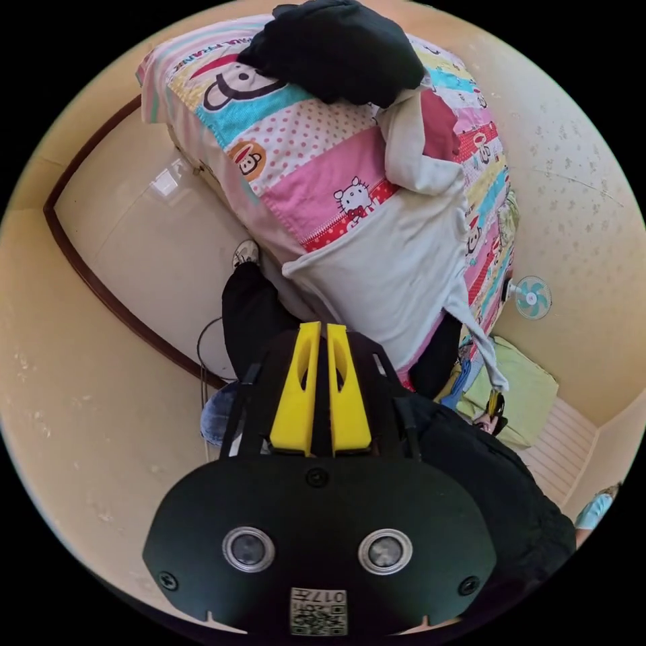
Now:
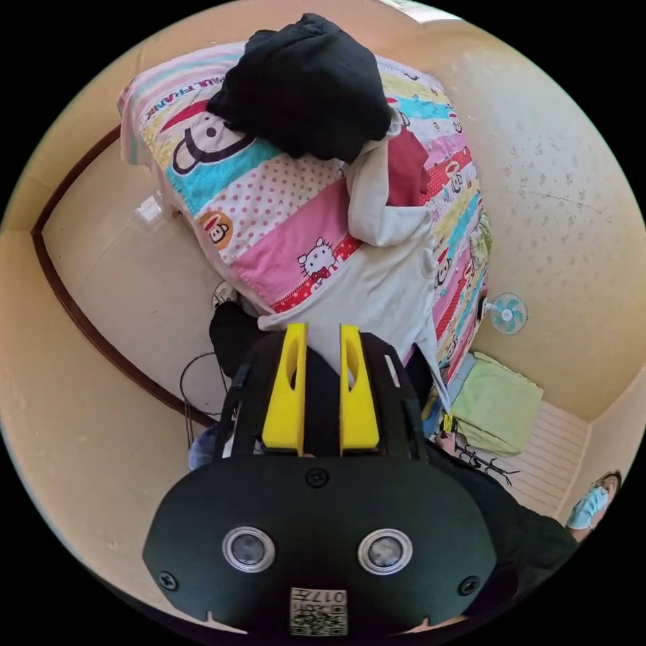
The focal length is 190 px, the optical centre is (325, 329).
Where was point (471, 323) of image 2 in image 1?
[495, 303]
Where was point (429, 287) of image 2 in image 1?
[461, 252]
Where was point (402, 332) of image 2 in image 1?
[433, 294]
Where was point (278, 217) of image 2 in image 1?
[314, 150]
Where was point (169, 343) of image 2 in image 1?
[186, 305]
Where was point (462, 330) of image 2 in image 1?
[487, 309]
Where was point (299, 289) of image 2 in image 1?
[334, 225]
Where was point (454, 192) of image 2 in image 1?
[483, 162]
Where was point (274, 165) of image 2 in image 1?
[309, 105]
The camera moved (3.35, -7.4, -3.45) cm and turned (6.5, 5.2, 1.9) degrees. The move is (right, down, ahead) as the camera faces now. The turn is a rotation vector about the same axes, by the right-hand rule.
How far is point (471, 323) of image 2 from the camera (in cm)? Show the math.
In image 1: (495, 303)
Lens distortion: too large to triangulate
Depth ≈ 138.4 cm
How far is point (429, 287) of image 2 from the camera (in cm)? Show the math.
In image 1: (461, 252)
Lens distortion: too large to triangulate
Depth ≈ 70.0 cm
